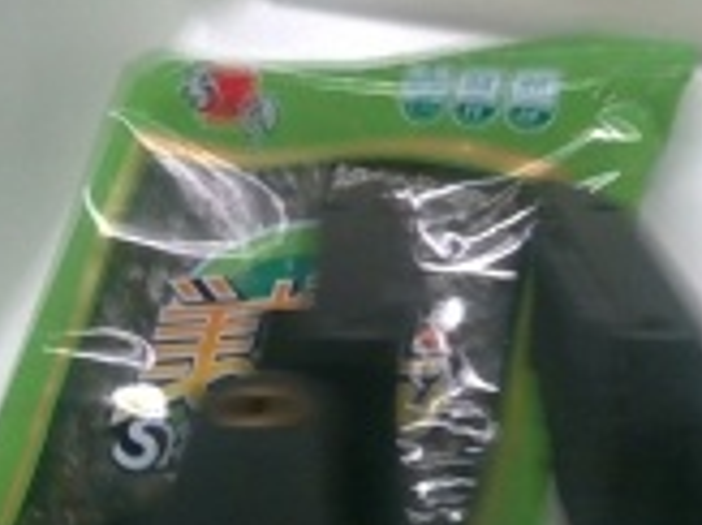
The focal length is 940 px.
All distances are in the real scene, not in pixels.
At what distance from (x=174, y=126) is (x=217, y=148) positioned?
0.42 inches

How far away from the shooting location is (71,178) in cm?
21.1

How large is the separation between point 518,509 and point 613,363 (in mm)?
45

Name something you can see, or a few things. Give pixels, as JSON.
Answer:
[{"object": "green packet", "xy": [454, 398]}]

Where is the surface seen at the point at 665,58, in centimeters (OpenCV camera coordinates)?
(5.6, -3.7, 16.3)

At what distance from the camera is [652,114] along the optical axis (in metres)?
0.156

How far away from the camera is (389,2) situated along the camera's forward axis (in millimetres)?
207

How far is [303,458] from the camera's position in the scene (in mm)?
67

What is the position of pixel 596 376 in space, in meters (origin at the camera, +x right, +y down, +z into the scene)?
(0.020, 0.009, 0.078)

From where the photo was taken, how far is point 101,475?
5.71 inches

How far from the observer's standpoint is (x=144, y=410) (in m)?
0.148

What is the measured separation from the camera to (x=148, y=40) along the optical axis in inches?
8.58

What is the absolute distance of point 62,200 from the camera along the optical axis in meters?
0.210
